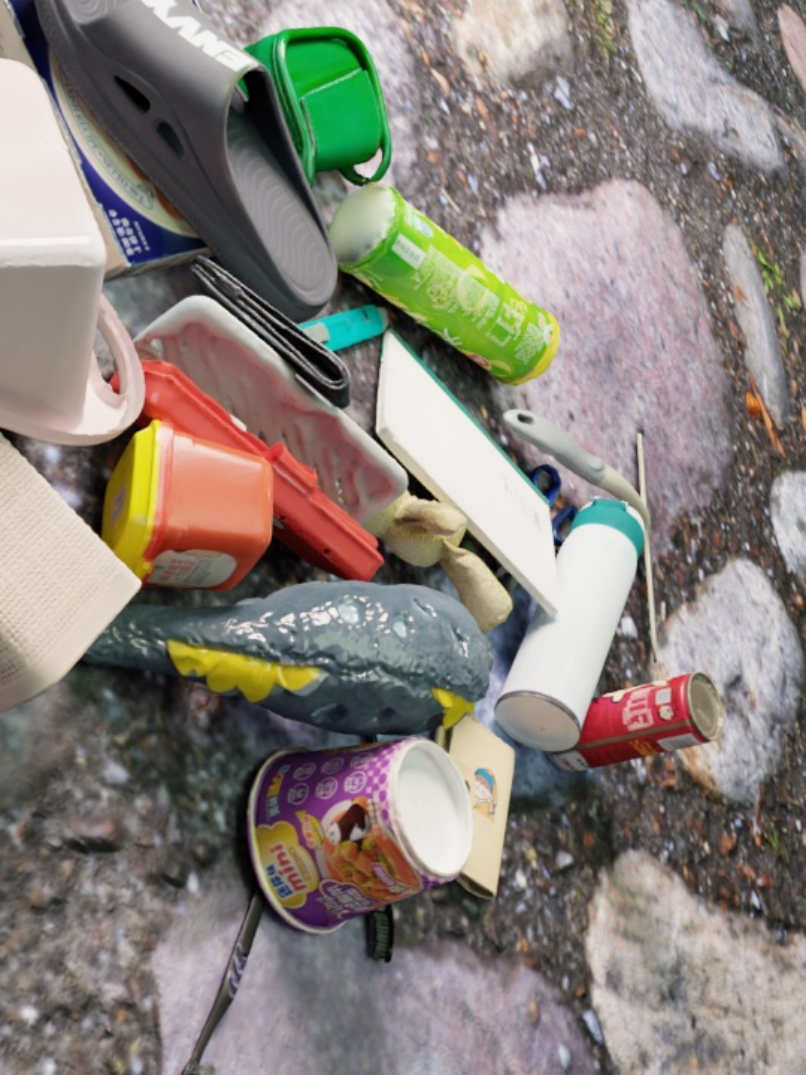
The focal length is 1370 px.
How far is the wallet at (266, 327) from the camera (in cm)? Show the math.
Edge pixels: (191, 268), (350, 392)
Real size across the view ≈ 12.7 cm
Apparent size = √((350 − 191)² + (392 − 268)²) = 202 px
Depth = focal length × real size / apparent size = 1370 × 12.7 / 202 = 86.1 cm
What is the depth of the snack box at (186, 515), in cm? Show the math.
Edge pixels: (102, 507), (272, 507)
Real size across the view ≈ 9.3 cm
Apparent size = 272 − 102 = 170 px
Depth = focal length × real size / apparent size = 1370 × 9.3 / 170 = 74.9 cm
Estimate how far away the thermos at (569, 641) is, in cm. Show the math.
Edge pixels: (619, 500), (527, 747)
Real size across the view ≈ 20.8 cm
Apparent size = √((619 − 527)² + (747 − 500)²) = 264 px
Depth = focal length × real size / apparent size = 1370 × 20.8 / 264 = 107.9 cm
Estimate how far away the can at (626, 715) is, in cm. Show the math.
Edge pixels: (551, 755), (723, 714)
Real size across the view ≈ 13.6 cm
Apparent size = √((723 − 551)² + (755 − 714)²) = 177 px
Depth = focal length × real size / apparent size = 1370 × 13.6 / 177 = 105.3 cm
